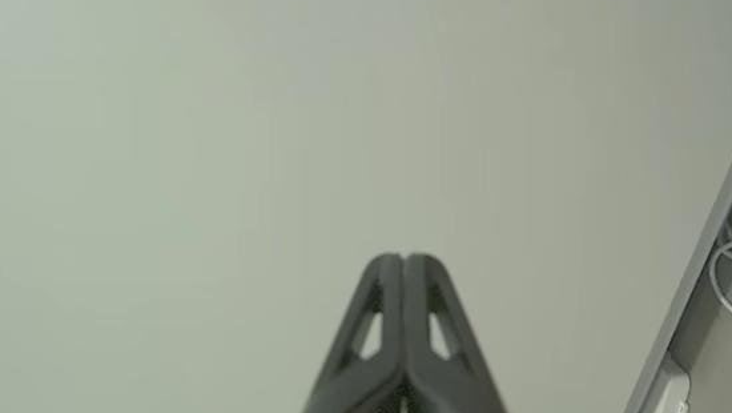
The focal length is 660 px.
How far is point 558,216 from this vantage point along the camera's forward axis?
30.39 inches

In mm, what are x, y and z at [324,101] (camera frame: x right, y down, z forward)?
(-46, -114, 722)

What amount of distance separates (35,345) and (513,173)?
0.666 m

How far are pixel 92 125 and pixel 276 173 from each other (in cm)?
20.7

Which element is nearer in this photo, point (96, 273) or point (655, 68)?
point (655, 68)

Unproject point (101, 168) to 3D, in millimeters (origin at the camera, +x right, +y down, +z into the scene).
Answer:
(-303, -43, 768)

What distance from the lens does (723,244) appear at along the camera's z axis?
0.847m

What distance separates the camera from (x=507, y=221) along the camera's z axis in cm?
77.7

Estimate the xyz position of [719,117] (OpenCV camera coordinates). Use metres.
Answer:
(0.399, -0.101, 0.712)

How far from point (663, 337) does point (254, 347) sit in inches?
21.65

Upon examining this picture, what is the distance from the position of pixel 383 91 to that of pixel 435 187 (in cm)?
12.9

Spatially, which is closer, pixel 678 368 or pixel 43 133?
pixel 43 133

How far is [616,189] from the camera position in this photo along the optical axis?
2.479 feet

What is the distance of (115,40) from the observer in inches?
27.64

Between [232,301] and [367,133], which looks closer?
[367,133]

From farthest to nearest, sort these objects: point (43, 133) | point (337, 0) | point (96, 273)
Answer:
point (96, 273) → point (43, 133) → point (337, 0)

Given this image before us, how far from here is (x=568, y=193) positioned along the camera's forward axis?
0.759m

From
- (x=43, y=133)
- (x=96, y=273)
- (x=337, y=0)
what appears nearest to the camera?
(x=337, y=0)

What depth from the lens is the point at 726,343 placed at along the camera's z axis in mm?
811

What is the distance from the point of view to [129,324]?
0.864 metres

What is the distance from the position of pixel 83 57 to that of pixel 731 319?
0.839 metres

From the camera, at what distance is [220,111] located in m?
0.731

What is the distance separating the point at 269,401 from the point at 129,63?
48.5 centimetres
